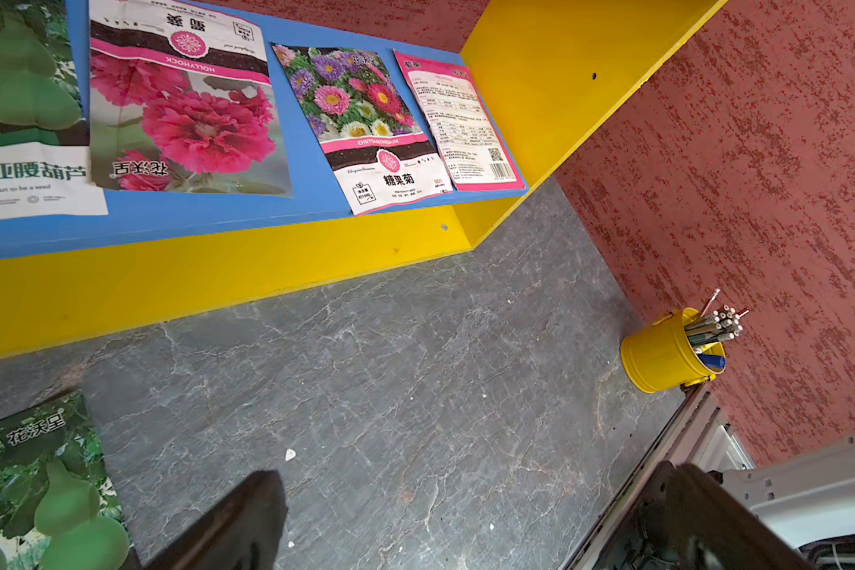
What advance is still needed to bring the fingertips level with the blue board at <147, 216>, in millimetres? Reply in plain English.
Looking down the gripper's axis, the fingertips are behind the blue board at <147, 216> by 165mm.
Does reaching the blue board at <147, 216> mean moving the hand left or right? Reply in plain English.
Measured against the claw, the blue board at <147, 216> lies left.
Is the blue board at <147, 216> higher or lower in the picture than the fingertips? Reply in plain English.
In the picture, the blue board at <147, 216> appears higher than the fingertips.
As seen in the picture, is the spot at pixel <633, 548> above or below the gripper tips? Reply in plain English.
In the picture, the spot at pixel <633, 548> is below the gripper tips.
